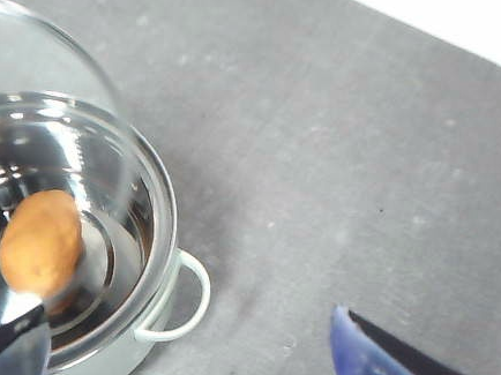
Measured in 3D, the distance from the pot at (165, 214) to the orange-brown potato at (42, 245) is 10.0 cm.
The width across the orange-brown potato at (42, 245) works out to 6.4 cm.
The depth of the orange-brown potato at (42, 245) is 40.4 cm.
